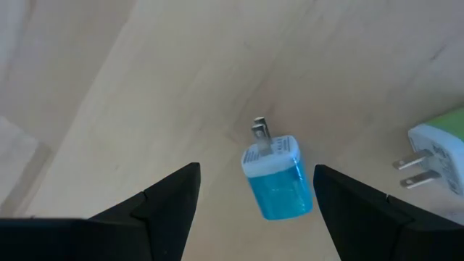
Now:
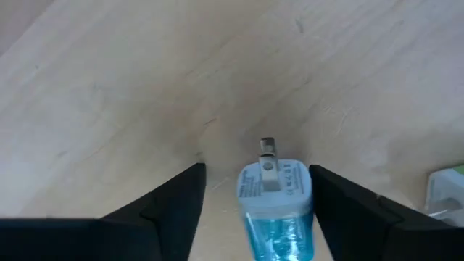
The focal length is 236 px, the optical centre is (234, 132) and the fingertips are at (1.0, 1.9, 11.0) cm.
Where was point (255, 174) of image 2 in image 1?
[255, 150]
